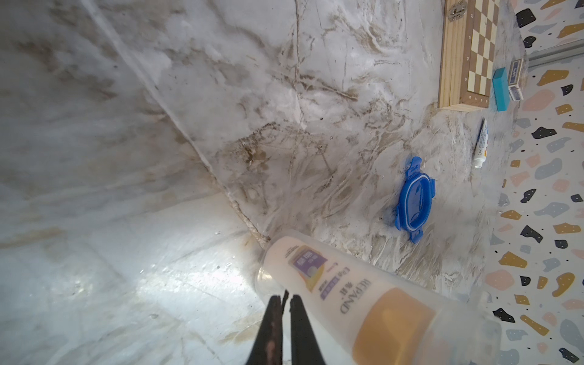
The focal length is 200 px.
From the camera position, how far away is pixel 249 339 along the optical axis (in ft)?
0.607

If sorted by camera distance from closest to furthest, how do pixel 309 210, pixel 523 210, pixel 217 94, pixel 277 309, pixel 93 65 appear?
1. pixel 277 309
2. pixel 93 65
3. pixel 217 94
4. pixel 309 210
5. pixel 523 210

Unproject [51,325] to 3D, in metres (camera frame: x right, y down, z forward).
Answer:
(-0.131, 0.070, 0.113)

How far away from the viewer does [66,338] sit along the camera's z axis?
117mm

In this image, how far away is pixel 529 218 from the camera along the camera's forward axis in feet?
1.887

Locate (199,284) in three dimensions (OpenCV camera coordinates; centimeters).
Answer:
(-6.7, 6.7, 15.5)

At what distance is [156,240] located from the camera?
13.6cm

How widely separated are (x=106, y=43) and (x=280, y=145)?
0.394 feet

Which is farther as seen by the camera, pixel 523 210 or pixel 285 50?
pixel 523 210

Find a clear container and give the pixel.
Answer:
[263,278]

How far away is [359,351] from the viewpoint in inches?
3.56

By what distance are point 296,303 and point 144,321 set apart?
120mm

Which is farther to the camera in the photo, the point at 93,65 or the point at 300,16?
the point at 300,16

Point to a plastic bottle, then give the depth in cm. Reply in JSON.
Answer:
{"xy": [347, 291], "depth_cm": 10.8}

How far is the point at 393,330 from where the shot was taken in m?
0.085

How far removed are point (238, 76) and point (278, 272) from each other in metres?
0.140

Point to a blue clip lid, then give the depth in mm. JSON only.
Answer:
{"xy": [415, 199], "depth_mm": 316}

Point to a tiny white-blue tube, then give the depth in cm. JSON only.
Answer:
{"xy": [482, 144], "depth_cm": 42.6}

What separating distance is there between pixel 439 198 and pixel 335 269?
348 millimetres

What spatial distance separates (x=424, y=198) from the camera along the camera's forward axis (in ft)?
1.077

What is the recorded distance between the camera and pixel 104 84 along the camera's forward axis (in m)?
0.113
